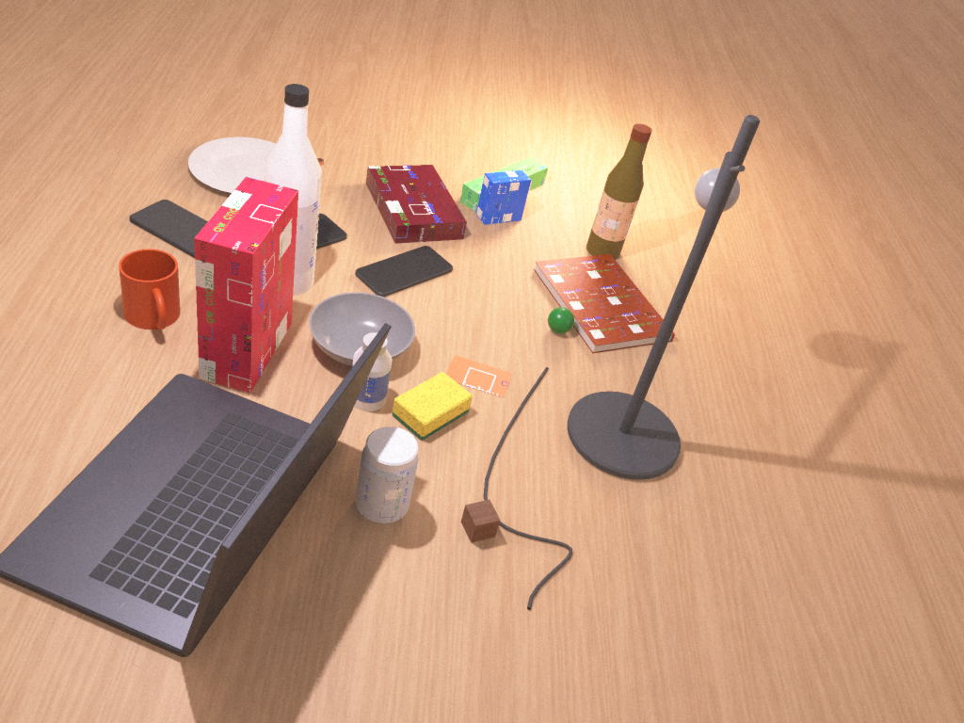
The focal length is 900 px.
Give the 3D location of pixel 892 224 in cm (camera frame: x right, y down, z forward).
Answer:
(82.7, -27.6, 181.4)

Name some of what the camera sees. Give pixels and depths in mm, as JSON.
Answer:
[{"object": "ball", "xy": [560, 320], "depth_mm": 1325}, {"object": "book", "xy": [602, 302], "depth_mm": 1405}]

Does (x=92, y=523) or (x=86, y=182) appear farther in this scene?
(x=86, y=182)

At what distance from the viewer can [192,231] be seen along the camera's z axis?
1364mm

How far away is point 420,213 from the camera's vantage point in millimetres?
1465

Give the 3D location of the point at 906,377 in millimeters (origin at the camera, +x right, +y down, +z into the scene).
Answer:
(673, 25, 1431)

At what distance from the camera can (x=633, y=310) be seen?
55.32 inches

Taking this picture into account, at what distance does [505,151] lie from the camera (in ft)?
5.740

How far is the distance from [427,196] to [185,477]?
684 mm

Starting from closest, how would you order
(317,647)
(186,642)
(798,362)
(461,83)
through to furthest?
(186,642) → (317,647) → (798,362) → (461,83)

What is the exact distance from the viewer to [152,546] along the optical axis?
941 millimetres

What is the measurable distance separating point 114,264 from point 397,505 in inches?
23.36

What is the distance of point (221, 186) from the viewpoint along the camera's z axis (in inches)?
57.40

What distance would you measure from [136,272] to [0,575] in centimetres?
45.8

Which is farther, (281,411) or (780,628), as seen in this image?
(281,411)

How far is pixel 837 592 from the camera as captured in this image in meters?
1.077

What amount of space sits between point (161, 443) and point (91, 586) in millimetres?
198

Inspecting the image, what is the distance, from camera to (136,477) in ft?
3.290
